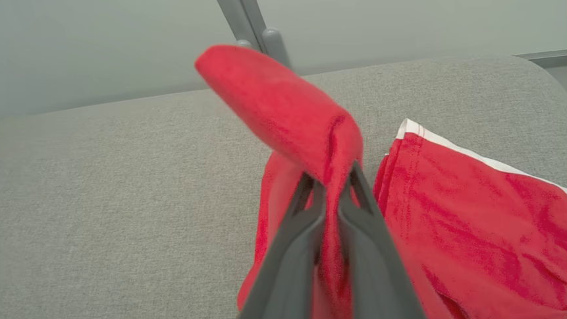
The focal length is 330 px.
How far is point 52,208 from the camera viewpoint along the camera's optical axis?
389 mm

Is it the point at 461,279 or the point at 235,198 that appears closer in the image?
the point at 461,279

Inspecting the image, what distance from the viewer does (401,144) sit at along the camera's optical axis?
24.6cm

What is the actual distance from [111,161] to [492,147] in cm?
41.1

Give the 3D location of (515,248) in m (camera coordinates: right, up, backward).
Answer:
(0.151, -0.058, -0.196)

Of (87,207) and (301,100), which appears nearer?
(301,100)

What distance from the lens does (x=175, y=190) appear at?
35.0 cm

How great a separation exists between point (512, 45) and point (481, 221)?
631 millimetres

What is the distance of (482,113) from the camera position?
299 mm

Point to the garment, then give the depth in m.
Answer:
[288,102], 0.099 m

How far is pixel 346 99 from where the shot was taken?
13.86 inches

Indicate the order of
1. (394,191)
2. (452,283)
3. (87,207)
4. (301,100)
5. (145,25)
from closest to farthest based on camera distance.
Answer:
(301,100), (452,283), (394,191), (87,207), (145,25)

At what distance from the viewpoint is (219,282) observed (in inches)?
11.35

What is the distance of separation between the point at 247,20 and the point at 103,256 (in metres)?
0.475

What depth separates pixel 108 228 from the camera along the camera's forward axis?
1.147ft

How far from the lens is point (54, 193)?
0.402 metres

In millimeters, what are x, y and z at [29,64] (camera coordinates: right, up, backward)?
(-560, 210, -749)

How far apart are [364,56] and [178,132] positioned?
462 mm
